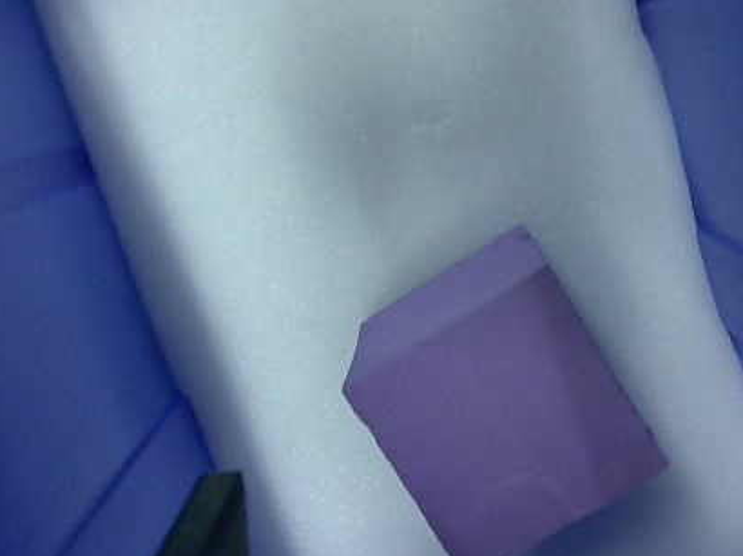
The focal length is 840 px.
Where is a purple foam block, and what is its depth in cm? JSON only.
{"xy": [488, 395], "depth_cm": 20.5}
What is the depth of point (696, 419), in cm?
26.5
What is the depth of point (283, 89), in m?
0.253
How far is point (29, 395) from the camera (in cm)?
19.5
